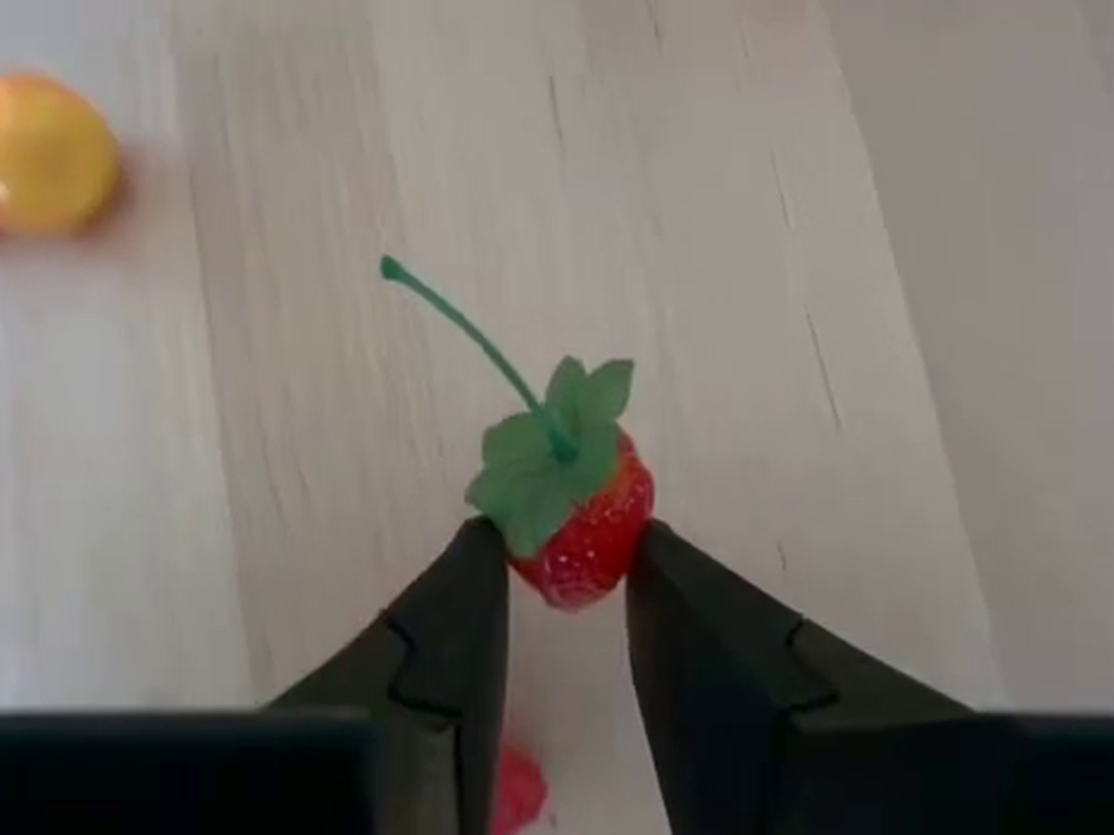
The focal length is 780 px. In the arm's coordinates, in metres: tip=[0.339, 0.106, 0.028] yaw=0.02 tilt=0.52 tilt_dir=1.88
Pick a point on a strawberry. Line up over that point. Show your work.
Strawberry: at (572, 515)
Spot straight below the gripper: (572, 556)
Error right in the picture ~ 0.001 m
Error up in the picture ~ 0.006 m
Picture right, in the arm's axes = (cos(yaw), sin(yaw)) = (cos(0.02), sin(0.02)) = (1.000, 0.020)
Picture up, in the arm's axes = (-sin(yaw), cos(yaw)) = (-0.020, 1.000)
Move = error right * picture right + error up * picture up = 0.001 * (1.000, 0.020) + 0.006 * (-0.020, 1.000) = (0.001, 0.006) m
Target = tip + move = (0.339, 0.106) + (0.001, 0.006) = (0.340, 0.112) m
Length of the move = sqrt(0.001**2 + 0.006**2) = 0.006 m
Lined up before moving (within 0.02 m)? 0.006 < 0.02, so yes
